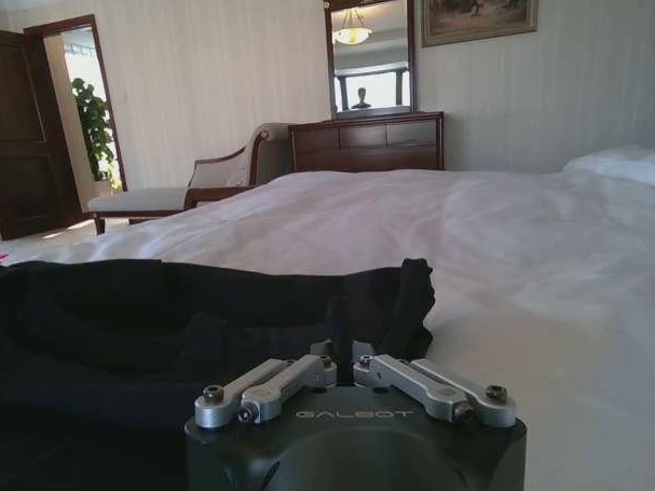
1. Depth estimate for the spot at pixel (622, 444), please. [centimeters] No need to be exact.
approximately 22 cm
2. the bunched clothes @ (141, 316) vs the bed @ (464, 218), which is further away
the bed
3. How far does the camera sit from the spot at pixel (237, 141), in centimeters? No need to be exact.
approximately 394 cm
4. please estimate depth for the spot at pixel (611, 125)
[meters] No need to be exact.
approximately 3.05 m
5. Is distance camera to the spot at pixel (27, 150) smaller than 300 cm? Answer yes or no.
no
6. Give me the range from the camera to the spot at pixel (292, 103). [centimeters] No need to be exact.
approximately 370 cm
